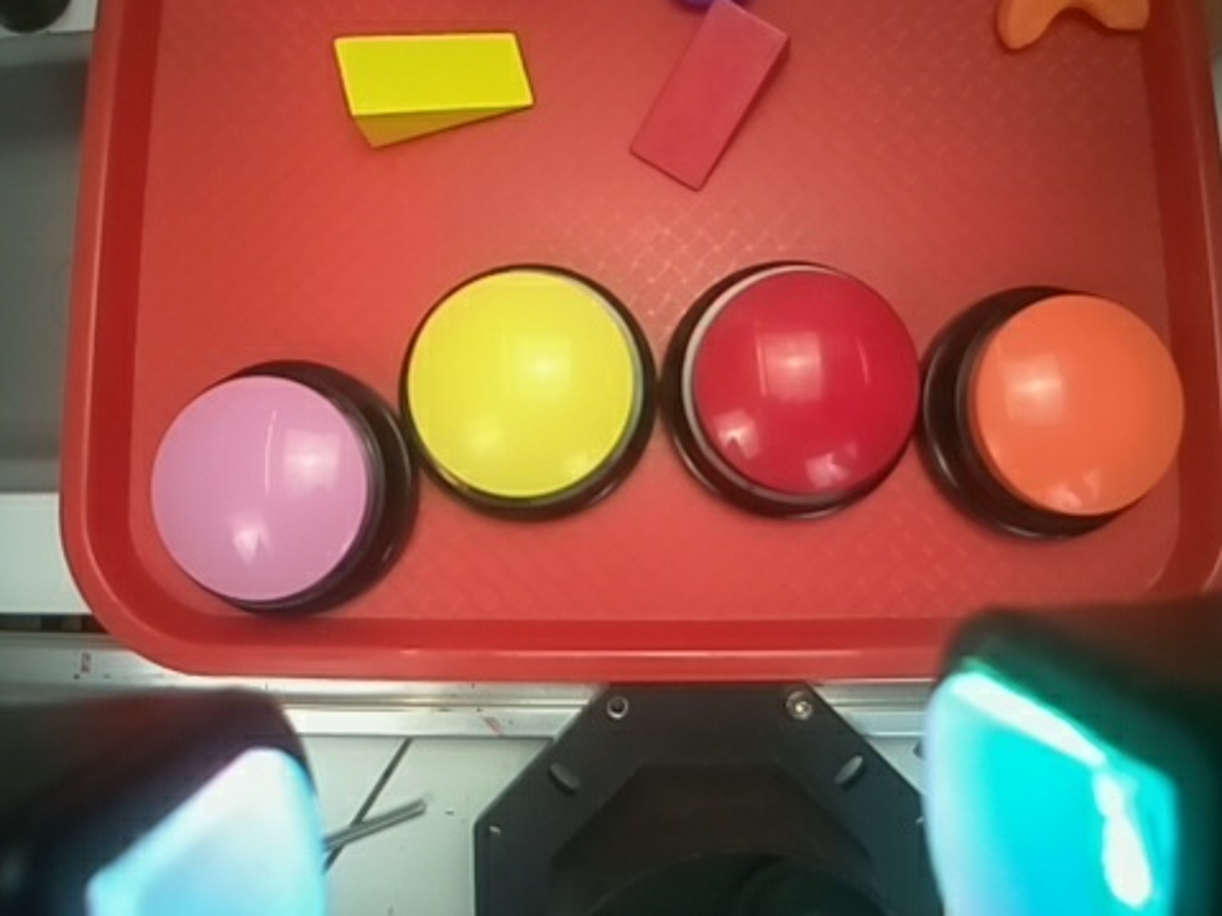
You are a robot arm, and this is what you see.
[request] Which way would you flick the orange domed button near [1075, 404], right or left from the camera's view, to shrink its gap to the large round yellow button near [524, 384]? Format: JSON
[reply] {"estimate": "left"}
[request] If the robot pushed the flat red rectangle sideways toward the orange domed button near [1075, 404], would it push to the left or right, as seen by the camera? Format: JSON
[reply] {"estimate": "right"}
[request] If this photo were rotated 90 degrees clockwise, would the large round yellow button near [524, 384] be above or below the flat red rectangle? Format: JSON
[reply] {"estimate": "above"}
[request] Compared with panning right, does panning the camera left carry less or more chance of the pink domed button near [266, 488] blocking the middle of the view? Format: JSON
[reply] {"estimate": "more"}
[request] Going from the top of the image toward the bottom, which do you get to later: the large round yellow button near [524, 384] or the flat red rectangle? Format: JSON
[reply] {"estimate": "the large round yellow button"}
